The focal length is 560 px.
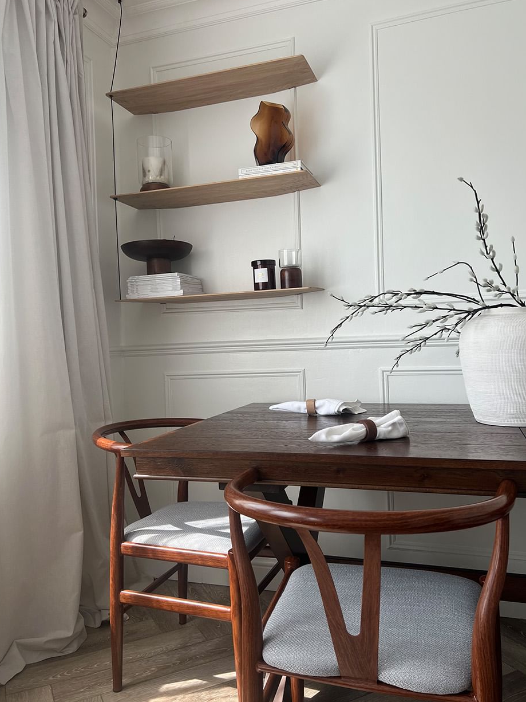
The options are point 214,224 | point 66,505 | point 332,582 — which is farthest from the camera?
point 214,224

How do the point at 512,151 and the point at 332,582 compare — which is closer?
the point at 332,582

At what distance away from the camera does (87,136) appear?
249 centimetres

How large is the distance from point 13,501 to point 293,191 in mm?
1655

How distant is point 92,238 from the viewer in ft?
7.97

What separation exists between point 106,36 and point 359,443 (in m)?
2.38

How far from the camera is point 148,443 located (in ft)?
4.97

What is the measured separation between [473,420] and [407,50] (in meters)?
1.55

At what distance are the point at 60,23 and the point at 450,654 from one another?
2.55m

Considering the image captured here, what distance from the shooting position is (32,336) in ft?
6.61

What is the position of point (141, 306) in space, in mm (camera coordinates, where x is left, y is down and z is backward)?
(594, -217, -2712)

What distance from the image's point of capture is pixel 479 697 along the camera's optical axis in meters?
0.99

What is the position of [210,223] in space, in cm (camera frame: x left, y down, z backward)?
(25, -60, -261)

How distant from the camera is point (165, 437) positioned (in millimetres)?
1610

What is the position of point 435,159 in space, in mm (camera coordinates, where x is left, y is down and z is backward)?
(-698, -777, -2251)

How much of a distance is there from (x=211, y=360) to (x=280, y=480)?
1312mm

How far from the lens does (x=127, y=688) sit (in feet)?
6.02

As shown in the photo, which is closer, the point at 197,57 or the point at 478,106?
the point at 478,106

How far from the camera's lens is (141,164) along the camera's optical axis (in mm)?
2544

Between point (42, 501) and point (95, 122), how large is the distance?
172cm

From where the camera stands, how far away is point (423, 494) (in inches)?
89.6

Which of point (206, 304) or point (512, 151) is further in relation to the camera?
point (206, 304)

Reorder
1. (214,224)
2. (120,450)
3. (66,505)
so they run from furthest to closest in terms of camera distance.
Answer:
(214,224) > (66,505) > (120,450)
